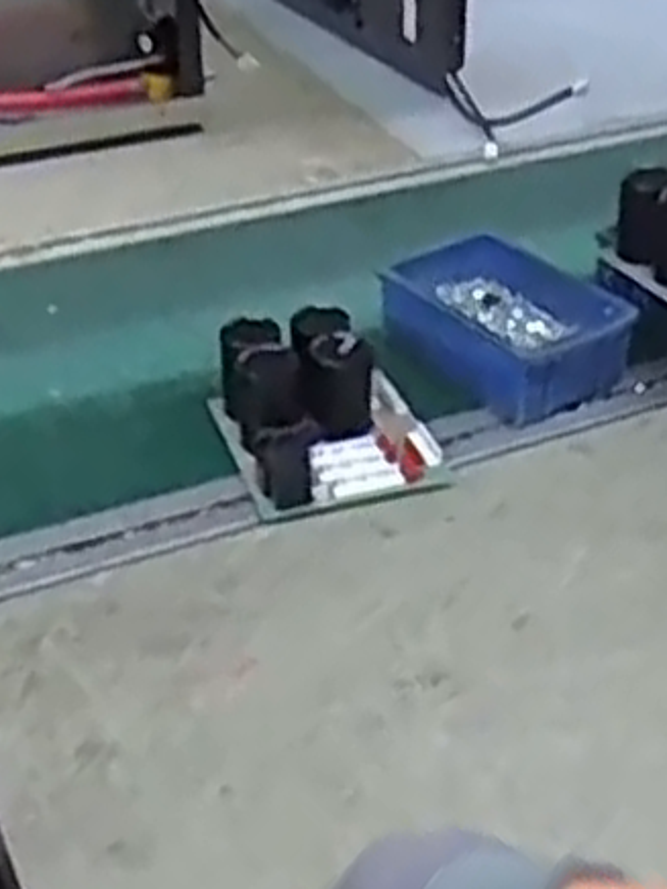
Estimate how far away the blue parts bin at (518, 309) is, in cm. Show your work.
Edges: (379, 272), (611, 388)
True size ~ 16.1 cm
Size in pixels = sqrt((611 - 379)**2 + (388 - 272)**2) = 259 px
Focal length ~ 1400 px
Distance from the camera = focal length * true size / size in pixels = 1400 * 16.1 / 259 = 87.0 cm
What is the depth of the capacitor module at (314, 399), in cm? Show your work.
Edges: (222, 326), (448, 483)
True size ~ 15.2 cm
Size in pixels = sqrt((448 - 222)**2 + (483 - 326)**2) = 275 px
Distance from the camera = focal length * true size / size in pixels = 1400 * 15.2 / 275 = 77.4 cm
